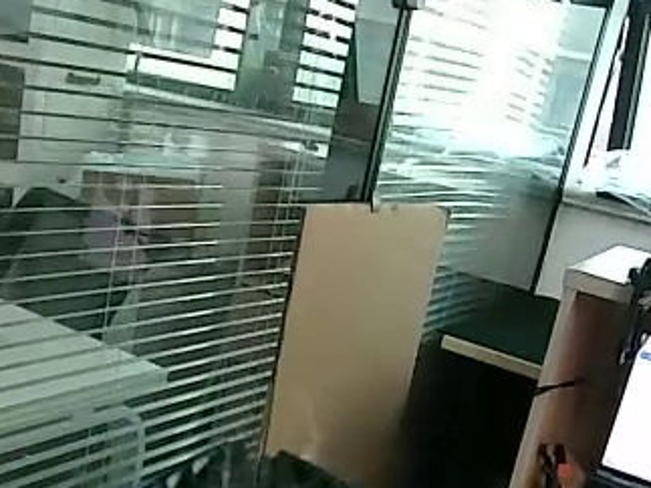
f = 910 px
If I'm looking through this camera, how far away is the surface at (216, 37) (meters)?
roughly 0.91 m
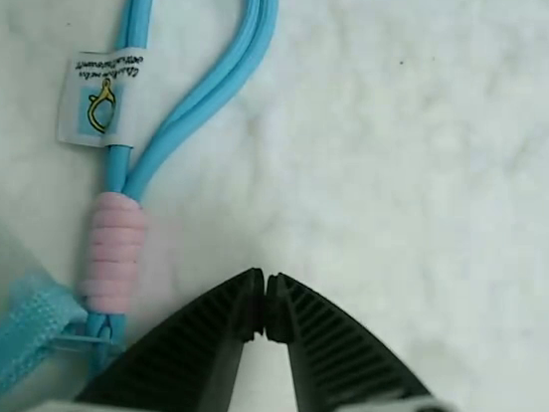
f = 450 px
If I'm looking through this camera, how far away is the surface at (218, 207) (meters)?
roughly 0.16 m
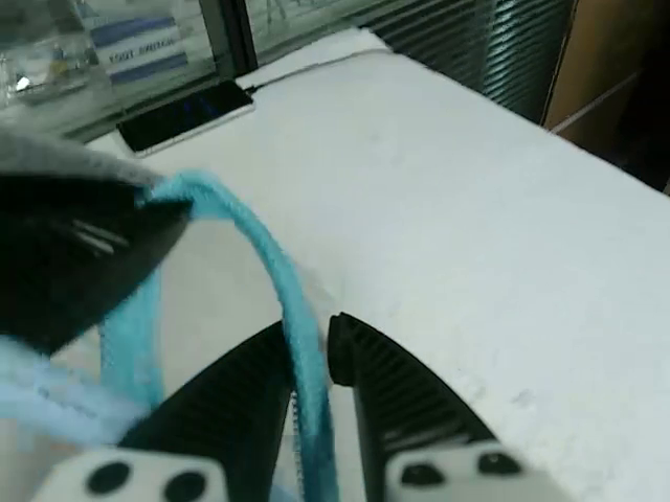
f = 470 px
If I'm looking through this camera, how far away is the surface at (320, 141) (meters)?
roughly 0.56 m
